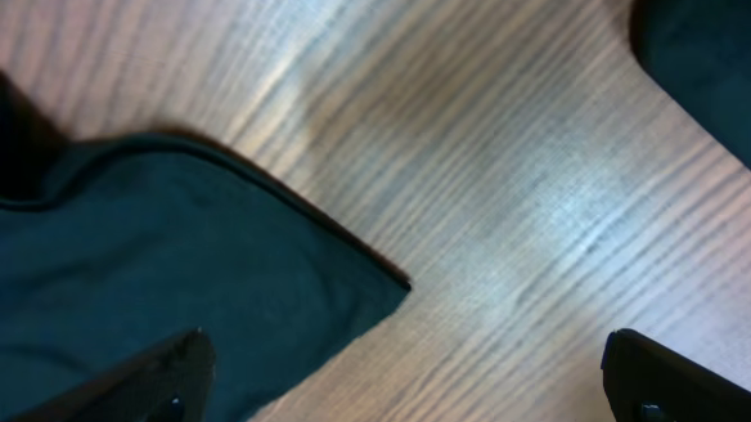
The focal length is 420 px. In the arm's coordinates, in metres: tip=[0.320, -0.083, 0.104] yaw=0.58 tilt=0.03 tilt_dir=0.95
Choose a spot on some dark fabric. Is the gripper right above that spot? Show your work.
Dark fabric: pixel (727, 23)
Going straight down, the gripper lands at: (403, 175)
Offset right in the image ≈ 0.124 m
Offset up in the image ≈ 0.067 m
Image right, in the arm's axes = (cos(yaw), sin(yaw)) = (cos(0.58), sin(0.58)) = (0.836, 0.548)
Image up, in the arm's axes = (-sin(yaw), cos(yaw)) = (-0.548, 0.836)
Move = offset right · image right + offset up · image up = 0.124 · (0.836, 0.548) + 0.067 · (-0.548, 0.836) = (0.067, 0.124) m
Target = tip + move = (0.320, -0.083) + (0.067, 0.124) = (0.387, 0.041) m
Distance to move = √(0.067² + 0.124²) = 0.141 m
Lined up (within 0.02 m)? 0.141 ≥ 0.02, so no
